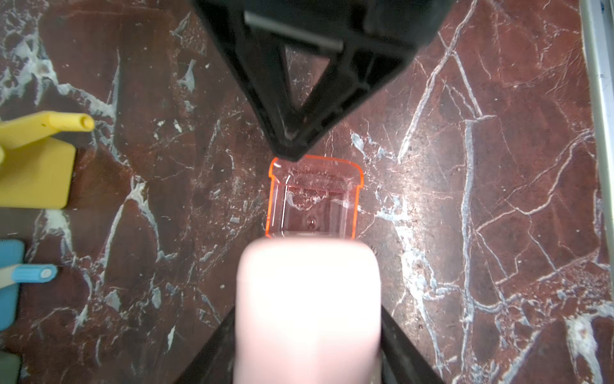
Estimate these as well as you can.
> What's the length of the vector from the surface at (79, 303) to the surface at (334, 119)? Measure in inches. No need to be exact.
Somewhere around 8 inches.
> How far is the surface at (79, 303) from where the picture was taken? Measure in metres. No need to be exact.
Depth: 0.15 metres.
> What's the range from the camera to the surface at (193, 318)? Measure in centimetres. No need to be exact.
15 centimetres.
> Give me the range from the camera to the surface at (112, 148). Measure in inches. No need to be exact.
It's roughly 7 inches from the lens.
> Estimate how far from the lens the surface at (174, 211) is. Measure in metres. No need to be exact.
It's about 0.16 metres away.
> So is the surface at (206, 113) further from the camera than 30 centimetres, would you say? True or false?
false
